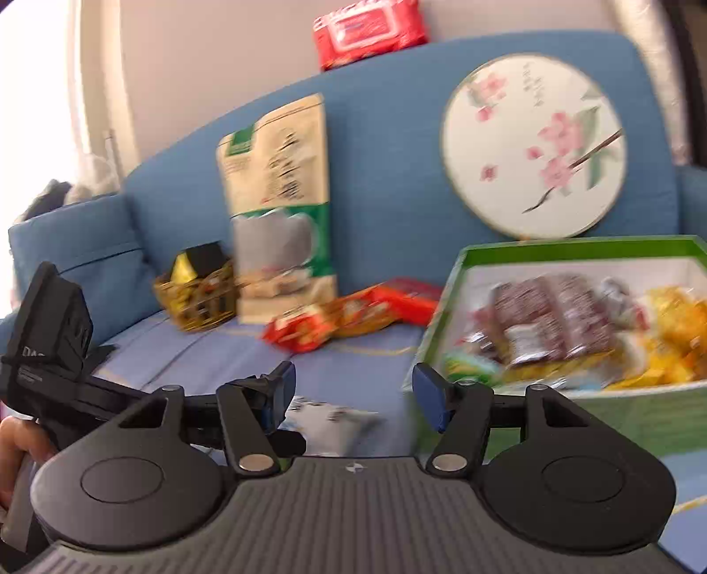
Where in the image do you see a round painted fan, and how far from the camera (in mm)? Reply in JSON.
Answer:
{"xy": [535, 146], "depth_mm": 279}

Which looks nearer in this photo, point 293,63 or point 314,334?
point 314,334

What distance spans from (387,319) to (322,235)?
13.6 cm

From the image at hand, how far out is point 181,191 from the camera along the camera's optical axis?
55.4 centimetres

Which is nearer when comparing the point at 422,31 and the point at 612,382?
the point at 612,382

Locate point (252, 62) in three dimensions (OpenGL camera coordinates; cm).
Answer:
(-19.3, 42.0, -48.4)

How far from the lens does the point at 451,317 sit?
10.59 inches

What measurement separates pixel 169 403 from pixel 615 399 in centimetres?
19.0

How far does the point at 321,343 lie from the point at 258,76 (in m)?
0.492

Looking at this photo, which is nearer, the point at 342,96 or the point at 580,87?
the point at 580,87

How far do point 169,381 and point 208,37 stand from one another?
2.167 ft

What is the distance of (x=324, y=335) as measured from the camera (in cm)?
33.1

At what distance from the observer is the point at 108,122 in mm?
693

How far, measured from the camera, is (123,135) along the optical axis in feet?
2.268

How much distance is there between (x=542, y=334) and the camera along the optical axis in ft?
0.608

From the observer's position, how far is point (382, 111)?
37.2 centimetres

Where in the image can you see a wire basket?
(199, 300)

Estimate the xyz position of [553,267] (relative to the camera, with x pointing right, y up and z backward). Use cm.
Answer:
(20.4, 2.2, -29.9)

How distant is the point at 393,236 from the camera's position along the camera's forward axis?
0.396 meters

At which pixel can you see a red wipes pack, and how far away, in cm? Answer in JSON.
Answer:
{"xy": [366, 32], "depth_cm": 35.9}
